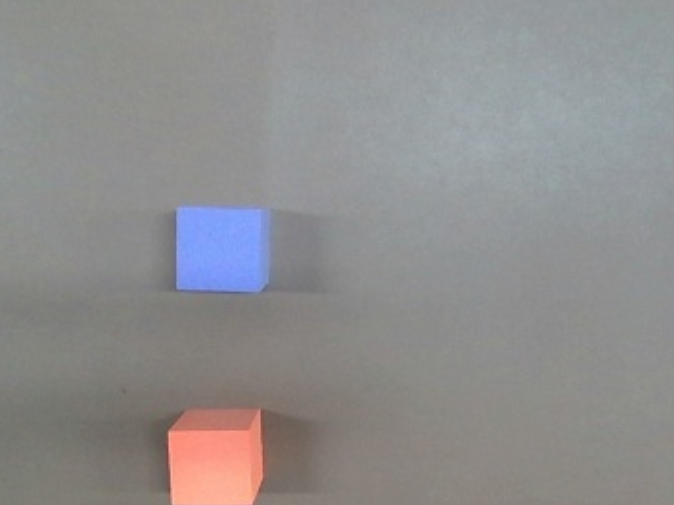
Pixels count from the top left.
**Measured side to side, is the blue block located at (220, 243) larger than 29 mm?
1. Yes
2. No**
1.

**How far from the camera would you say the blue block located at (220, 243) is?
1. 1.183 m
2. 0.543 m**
2.

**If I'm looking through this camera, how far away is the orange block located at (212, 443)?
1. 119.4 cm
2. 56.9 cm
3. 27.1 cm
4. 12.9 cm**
2.

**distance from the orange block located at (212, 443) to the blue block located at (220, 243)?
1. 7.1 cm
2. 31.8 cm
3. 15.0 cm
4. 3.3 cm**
3.

